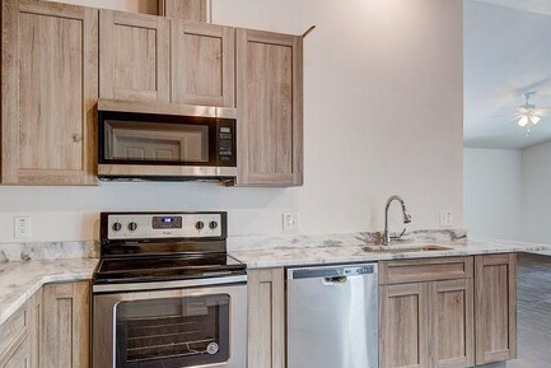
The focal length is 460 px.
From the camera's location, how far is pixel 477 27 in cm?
461

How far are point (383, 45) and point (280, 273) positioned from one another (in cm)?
194

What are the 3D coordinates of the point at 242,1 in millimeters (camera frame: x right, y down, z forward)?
(-211, -1208, 3140)

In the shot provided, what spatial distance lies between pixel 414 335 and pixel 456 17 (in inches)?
98.9

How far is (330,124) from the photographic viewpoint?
3287mm

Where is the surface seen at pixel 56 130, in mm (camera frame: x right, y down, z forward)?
(-1135, -277, 2546)

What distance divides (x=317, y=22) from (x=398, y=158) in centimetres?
116

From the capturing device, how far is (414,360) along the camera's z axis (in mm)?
2819

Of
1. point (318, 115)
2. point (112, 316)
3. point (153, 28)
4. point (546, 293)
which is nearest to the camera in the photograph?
point (112, 316)

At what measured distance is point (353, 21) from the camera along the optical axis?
3.38 metres

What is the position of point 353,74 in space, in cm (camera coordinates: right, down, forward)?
(57, -80, 336)

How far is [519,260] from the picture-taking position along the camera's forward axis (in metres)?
8.78

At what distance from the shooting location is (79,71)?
101 inches

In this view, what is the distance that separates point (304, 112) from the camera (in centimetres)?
323

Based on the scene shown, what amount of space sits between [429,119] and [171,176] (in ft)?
6.80

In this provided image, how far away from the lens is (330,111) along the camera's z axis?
3291 millimetres

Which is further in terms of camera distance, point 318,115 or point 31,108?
point 318,115

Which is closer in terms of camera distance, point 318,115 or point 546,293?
point 318,115

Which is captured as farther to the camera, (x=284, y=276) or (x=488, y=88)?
(x=488, y=88)

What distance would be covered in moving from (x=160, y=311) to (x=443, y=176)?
2369 mm

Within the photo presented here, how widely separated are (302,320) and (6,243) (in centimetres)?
169

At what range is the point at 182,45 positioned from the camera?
2706 mm

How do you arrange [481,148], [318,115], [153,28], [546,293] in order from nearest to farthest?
[153,28] → [318,115] → [546,293] → [481,148]
